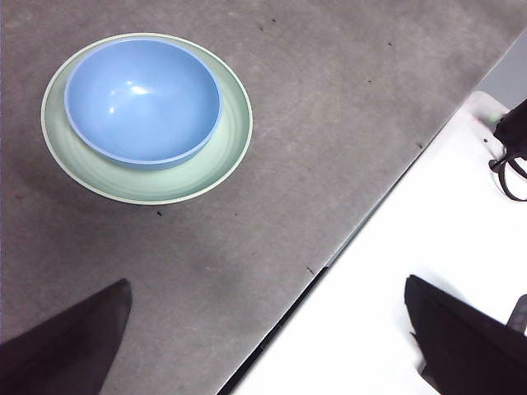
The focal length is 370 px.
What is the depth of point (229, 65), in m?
0.450
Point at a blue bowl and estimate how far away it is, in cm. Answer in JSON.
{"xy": [143, 99], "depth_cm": 40.5}
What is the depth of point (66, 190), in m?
0.354
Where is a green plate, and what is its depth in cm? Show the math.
Position in the image: (179, 183)
Edges: (41, 118), (251, 118)
Size in pixels = 251 - 41 = 210 px
Real size ~ 19.8 cm
Distance = focal length * real size / size in pixels = 370 * 19.8 / 210 = 34.9 cm
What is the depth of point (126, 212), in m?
0.358
